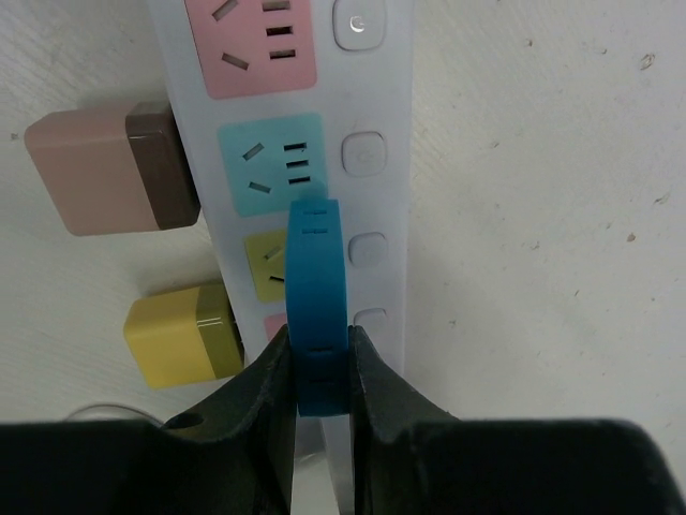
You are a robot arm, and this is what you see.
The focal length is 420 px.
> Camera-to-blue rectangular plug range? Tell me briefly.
Roughly 4.5 inches from the viewpoint.
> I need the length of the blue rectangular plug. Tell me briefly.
Around 2.8 inches, longest side.
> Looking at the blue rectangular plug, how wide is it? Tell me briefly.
Close to 0.7 inches.
